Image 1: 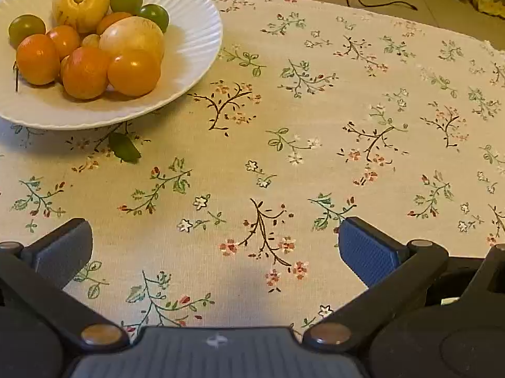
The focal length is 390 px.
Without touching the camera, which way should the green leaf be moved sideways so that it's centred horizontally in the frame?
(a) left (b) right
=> b
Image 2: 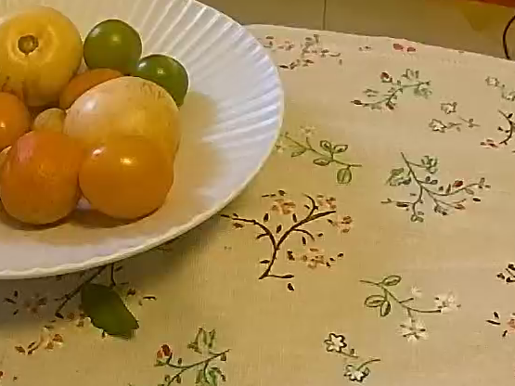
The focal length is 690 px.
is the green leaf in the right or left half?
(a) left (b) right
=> a
